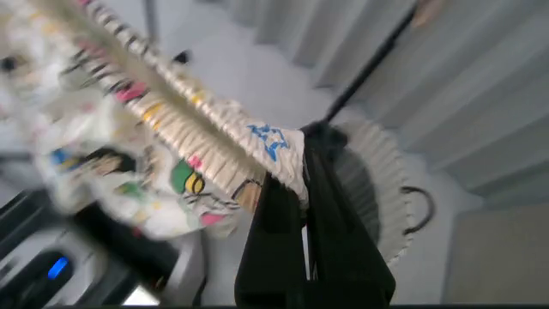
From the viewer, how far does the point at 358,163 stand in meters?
1.011

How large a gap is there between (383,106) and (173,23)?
3.789 ft

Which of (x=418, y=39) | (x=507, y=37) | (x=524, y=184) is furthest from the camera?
(x=524, y=184)

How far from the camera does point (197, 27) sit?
1.453 metres

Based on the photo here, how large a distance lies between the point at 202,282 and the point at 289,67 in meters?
1.166

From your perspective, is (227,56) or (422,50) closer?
(422,50)

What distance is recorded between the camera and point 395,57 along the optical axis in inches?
47.22

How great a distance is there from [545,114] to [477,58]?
1.067 feet

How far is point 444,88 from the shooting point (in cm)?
119.6

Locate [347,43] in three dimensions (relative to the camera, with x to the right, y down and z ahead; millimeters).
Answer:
(344, -511, 1258)

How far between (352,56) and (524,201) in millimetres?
1016

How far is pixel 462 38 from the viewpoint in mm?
1019

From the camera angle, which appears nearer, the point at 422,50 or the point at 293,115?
the point at 422,50

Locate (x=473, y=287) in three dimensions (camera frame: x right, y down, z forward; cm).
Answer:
(80.4, 53.1, 109.4)

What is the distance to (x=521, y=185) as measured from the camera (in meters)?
1.314

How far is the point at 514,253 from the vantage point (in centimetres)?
106.5

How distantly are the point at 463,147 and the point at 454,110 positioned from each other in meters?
0.222

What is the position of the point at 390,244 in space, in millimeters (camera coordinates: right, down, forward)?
(332, 250, 775)

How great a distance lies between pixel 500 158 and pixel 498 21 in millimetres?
642

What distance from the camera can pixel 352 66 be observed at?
1.351 metres

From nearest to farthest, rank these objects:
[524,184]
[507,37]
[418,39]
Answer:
1. [507,37]
2. [418,39]
3. [524,184]

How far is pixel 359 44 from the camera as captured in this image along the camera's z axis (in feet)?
4.112

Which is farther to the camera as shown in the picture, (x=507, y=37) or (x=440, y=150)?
(x=440, y=150)
